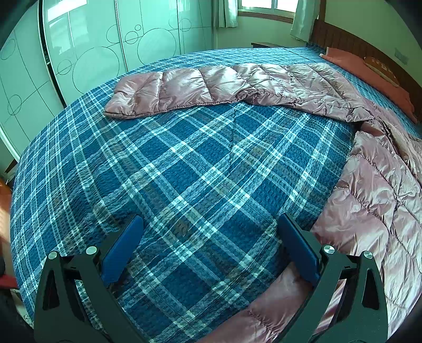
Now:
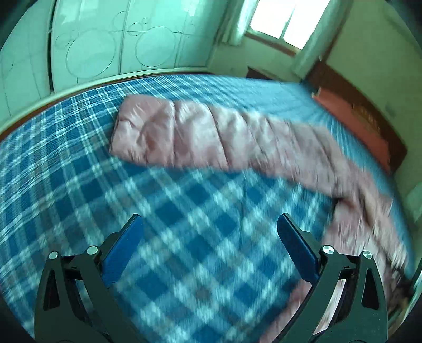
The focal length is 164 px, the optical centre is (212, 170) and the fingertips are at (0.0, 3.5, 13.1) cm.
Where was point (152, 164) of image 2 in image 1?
[140, 114]
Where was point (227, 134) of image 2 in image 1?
[213, 80]
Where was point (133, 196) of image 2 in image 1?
[123, 143]
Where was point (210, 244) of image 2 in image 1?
[194, 170]
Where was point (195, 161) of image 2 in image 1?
[177, 102]
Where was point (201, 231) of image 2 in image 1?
[183, 156]
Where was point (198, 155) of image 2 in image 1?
[181, 98]
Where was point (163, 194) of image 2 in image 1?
[148, 135]
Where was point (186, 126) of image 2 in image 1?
[172, 82]
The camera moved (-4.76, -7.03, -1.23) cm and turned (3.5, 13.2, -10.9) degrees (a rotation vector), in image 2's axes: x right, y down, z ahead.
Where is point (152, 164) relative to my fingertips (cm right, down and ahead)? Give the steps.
In image 1: (140, 114)
Lens distortion: too large to triangulate
Depth: about 18.1 cm
Right of the camera: about -7.1 cm
Down from the camera: about -0.7 cm
From the fingertips = (right, down, depth) - fingertips = (-7.1, -0.7, 18.1) - (0.0, 3.5, 13.1) = (-7.1, -4.2, 5.0) cm
Would the fingertips close on that exact spot? no
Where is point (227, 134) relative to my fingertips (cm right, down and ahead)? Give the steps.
In image 1: (213, 80)
Lens distortion: too large to triangulate
Depth: about 23.4 cm
Right of the camera: about 2.1 cm
Down from the camera: about -5.3 cm
From the fingertips = (right, down, depth) - fingertips = (2.1, -5.3, 23.4) - (0.0, 3.5, 13.1) = (2.1, -8.8, 10.3) cm
Would the fingertips close on that exact spot? no
